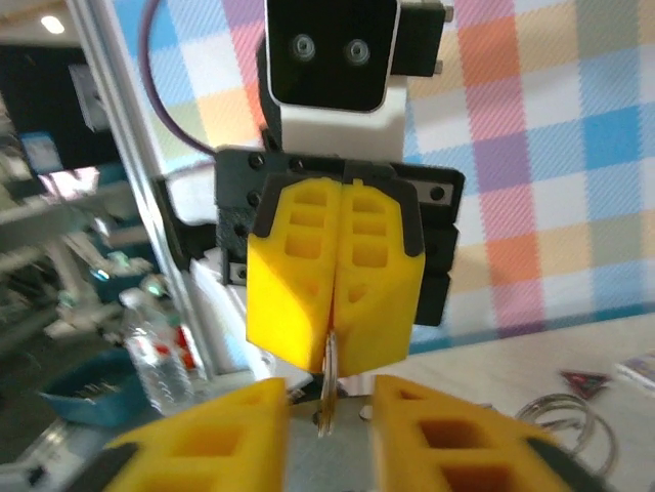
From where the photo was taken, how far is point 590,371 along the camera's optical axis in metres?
0.571

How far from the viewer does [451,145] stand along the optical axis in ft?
2.182

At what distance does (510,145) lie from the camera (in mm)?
660

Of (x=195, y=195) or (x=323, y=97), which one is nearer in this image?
(x=323, y=97)

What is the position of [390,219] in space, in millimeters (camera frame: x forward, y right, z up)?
(126, 21, 9)

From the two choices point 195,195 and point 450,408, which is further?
point 195,195

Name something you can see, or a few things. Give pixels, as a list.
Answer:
- thin keyring [329, 381]

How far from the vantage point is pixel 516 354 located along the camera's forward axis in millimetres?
649

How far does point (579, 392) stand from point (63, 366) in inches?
135.34

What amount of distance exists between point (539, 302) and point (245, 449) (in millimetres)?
792

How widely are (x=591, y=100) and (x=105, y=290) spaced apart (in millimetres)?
1300

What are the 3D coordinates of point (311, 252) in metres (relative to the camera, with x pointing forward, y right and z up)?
(0.116, -0.003, -0.001)

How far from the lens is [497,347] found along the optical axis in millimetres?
676

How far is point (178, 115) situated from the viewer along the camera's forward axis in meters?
0.687

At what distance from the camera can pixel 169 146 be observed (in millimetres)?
702

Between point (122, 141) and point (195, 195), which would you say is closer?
point (195, 195)

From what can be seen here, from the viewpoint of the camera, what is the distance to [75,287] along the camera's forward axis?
3.901ft

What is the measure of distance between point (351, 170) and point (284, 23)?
54 millimetres
